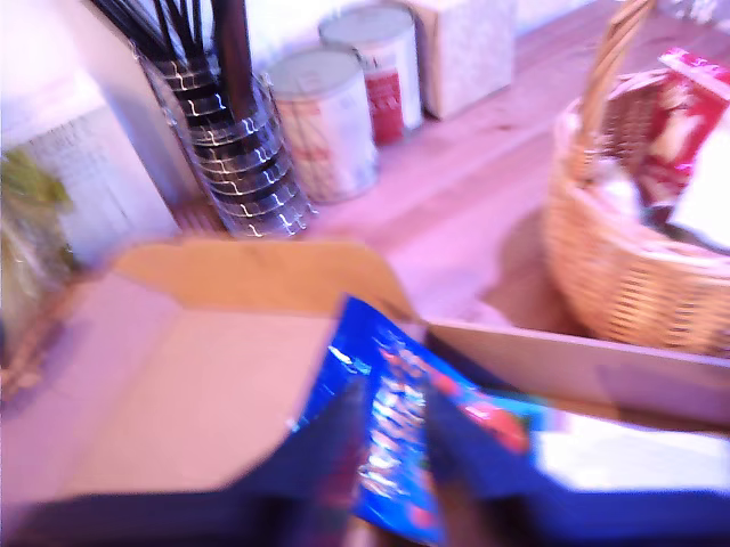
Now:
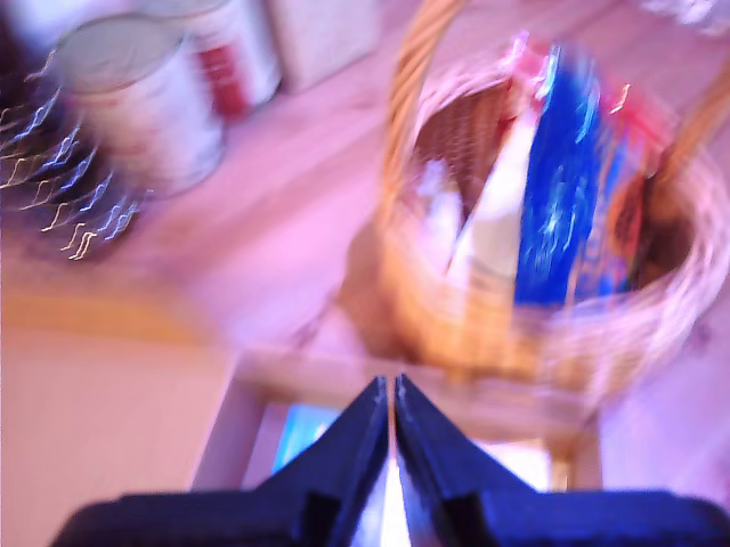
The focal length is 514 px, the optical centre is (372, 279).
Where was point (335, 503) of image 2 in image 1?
on the gripper
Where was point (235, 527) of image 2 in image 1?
on the gripper
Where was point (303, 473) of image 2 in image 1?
on the gripper
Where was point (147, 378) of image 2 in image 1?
hidden
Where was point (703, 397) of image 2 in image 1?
out of view
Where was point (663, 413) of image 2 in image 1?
out of view
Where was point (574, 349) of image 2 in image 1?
out of view
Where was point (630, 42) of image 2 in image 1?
out of view
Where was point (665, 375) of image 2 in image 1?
out of view
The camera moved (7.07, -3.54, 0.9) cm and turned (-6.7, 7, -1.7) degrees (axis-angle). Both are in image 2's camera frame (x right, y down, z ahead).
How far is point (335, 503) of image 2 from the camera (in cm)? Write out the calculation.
In image 1: it moves with the camera, so can't triangulate
Depth ≈ 7.1 cm
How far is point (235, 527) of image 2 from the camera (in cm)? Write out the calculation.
In image 1: it moves with the camera, so can't triangulate
Depth ≈ 5.4 cm
